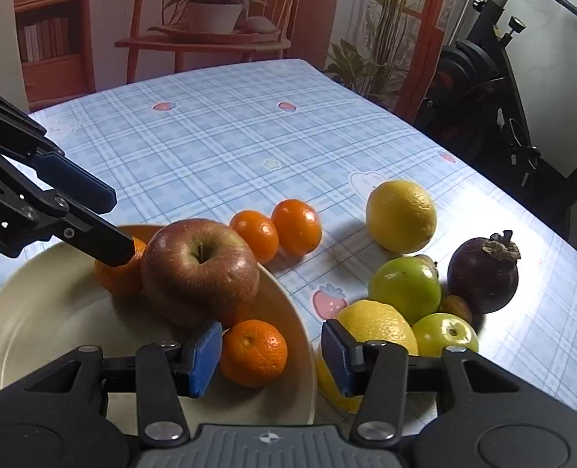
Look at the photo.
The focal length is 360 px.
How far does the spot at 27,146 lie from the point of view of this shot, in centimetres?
Somewhere near 15.6cm.
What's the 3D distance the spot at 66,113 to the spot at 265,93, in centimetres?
27.1cm
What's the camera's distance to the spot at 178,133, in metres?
Close to 0.369m.
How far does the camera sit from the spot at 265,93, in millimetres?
It's about 480mm away.
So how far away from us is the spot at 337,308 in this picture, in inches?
Maybe 9.4in.
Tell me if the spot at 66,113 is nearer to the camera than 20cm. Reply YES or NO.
NO
